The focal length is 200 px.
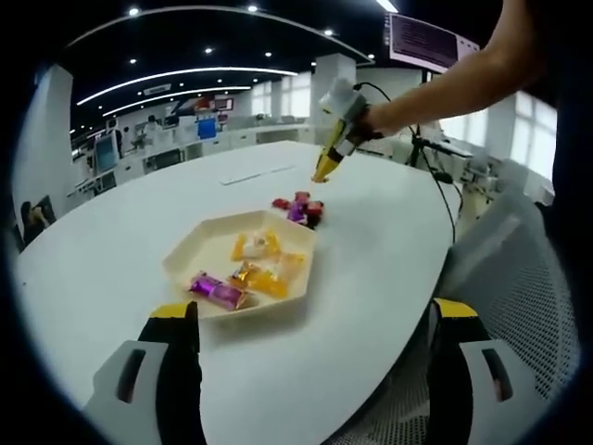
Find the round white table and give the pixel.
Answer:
(103, 241)

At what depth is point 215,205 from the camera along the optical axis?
43.0 cm

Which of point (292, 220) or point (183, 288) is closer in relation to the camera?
point (183, 288)

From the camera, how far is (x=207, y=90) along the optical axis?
4.723 metres

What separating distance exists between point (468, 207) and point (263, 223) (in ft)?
9.776

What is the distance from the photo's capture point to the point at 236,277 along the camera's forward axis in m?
0.224

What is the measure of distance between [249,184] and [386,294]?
1.566 ft

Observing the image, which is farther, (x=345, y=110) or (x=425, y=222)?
(x=425, y=222)

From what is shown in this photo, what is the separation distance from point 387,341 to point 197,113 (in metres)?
7.095

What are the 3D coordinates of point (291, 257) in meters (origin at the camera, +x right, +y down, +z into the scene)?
(-0.024, 0.048, 0.251)

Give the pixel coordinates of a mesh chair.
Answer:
(519,278)

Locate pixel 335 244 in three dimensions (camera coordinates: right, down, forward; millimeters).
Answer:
(42, 39, 316)

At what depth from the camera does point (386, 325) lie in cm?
18.3

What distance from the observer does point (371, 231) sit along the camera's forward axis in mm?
350

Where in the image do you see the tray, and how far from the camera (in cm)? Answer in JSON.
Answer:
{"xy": [185, 255], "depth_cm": 24.8}

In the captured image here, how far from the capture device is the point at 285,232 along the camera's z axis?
1.017 feet

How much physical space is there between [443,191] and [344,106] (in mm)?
496

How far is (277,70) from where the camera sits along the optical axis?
4.488 meters

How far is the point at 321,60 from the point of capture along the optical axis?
3.564 metres

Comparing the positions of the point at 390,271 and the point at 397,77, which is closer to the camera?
the point at 390,271
